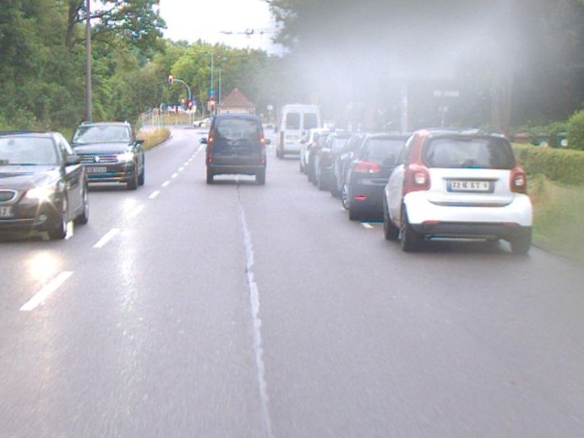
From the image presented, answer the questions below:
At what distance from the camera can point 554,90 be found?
60.0 meters

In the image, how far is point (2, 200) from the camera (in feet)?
61.1

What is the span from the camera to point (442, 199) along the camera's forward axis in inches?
687

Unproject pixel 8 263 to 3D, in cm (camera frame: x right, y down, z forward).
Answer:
(-321, 48, 1543)

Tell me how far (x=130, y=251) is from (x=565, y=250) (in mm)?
5502

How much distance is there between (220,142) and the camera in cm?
3593

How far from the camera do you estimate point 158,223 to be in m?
21.1

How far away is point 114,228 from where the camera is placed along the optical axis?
785 inches

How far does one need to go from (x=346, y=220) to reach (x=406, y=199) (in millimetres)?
4537

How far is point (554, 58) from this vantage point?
195ft

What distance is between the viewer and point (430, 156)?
17.5 metres

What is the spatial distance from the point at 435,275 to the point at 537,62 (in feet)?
154

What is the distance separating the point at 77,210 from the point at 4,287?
6883 mm

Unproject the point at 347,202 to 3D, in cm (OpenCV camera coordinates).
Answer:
(109, -30, 2672)

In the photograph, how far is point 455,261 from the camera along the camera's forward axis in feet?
52.8

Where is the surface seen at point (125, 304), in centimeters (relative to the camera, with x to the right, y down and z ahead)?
(-143, 70, 1177)

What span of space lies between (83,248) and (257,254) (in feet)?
7.68
